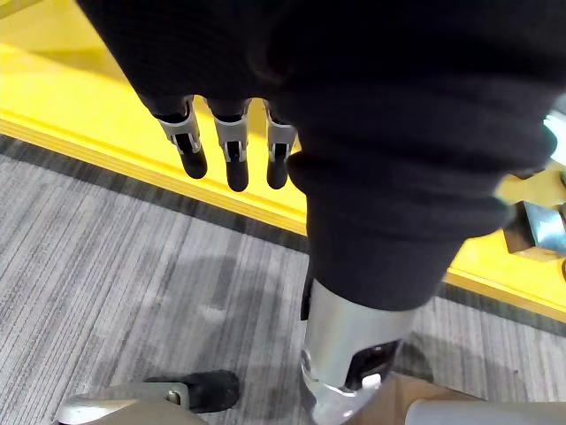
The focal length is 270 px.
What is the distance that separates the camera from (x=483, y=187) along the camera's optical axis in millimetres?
68

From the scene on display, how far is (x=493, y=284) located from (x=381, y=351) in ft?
1.86

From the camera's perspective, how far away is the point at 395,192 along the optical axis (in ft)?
0.20

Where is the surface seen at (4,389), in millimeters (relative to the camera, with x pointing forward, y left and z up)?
(451, 490, -289)

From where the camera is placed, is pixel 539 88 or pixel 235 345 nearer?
pixel 539 88

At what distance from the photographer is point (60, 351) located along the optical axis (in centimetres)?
49.2

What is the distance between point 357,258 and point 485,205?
34 millimetres

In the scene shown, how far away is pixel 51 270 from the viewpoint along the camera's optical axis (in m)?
0.53

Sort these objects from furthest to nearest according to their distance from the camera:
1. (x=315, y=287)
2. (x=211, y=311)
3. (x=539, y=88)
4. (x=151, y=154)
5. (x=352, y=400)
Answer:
(x=211, y=311)
(x=151, y=154)
(x=352, y=400)
(x=315, y=287)
(x=539, y=88)

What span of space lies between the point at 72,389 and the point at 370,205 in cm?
65.6

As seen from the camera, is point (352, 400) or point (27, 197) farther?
point (27, 197)

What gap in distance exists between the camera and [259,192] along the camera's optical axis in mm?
492

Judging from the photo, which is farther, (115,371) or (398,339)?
(115,371)

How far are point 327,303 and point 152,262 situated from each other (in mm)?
590

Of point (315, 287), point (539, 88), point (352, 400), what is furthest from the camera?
point (352, 400)

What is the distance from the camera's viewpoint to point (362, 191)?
0.205 feet

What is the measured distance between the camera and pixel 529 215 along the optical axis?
57.1cm

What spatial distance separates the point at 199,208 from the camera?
25.77 inches

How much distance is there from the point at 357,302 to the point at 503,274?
62.7 centimetres

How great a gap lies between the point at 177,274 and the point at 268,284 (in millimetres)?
205

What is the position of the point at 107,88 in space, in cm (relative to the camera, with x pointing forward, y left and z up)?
(45.6, 30.8, 22.5)

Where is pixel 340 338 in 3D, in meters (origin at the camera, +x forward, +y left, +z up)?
(0.100, -0.019, -0.044)

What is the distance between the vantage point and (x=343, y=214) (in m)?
0.07
